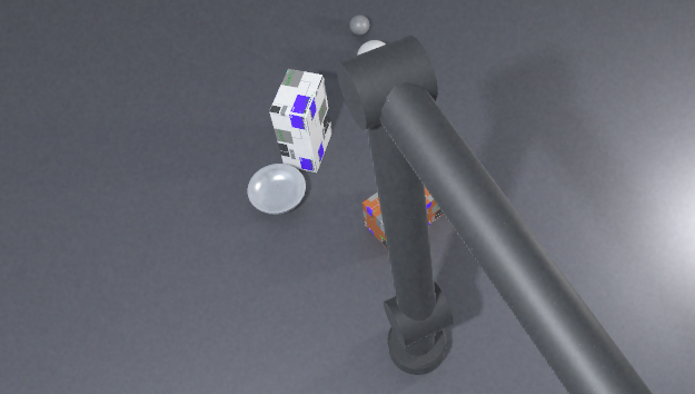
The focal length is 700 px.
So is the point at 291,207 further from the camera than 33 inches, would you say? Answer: Yep
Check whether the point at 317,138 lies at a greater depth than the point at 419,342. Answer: Yep
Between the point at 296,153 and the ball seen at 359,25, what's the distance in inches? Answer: 13.2
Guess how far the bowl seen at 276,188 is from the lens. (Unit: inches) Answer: 48.2
